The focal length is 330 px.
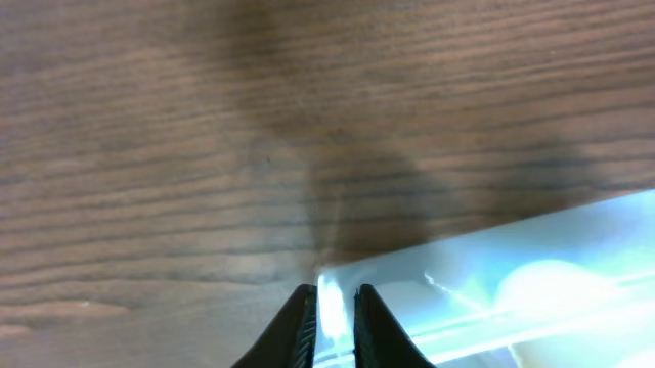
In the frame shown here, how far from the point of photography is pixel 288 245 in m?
0.192

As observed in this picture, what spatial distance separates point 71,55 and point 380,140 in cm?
16.4

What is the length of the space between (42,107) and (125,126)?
4.2 centimetres

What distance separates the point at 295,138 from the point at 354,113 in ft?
0.113

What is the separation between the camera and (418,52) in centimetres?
17.2

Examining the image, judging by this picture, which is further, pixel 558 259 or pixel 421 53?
pixel 558 259

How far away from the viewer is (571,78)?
17.7 cm

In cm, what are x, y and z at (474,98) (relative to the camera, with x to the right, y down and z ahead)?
(7.8, -4.6, 17.8)

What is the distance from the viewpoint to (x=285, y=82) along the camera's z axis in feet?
0.567

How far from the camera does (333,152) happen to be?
0.182 meters

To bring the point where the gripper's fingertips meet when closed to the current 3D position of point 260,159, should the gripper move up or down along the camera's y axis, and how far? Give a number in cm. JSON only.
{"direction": "up", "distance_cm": 4.7}

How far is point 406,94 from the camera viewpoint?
17.6 centimetres

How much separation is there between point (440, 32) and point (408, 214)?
9.8 cm

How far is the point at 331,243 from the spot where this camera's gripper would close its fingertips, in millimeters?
97

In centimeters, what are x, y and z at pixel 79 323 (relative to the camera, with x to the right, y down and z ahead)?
(-15.1, 8.4, 19.8)

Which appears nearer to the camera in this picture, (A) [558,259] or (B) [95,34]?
(B) [95,34]

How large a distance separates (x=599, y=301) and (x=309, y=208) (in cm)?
18.7

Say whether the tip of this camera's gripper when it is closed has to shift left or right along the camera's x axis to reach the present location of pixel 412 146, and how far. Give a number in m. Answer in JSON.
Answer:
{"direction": "right", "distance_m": 0.047}

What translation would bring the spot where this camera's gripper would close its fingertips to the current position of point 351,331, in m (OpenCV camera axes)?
(0.014, 0.053, 0.100)

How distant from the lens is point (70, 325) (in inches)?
7.79

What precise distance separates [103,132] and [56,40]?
49mm

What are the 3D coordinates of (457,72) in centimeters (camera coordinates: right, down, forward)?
(6.8, -6.0, 17.5)

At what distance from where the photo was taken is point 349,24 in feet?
0.551

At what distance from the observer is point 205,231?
7.43 inches
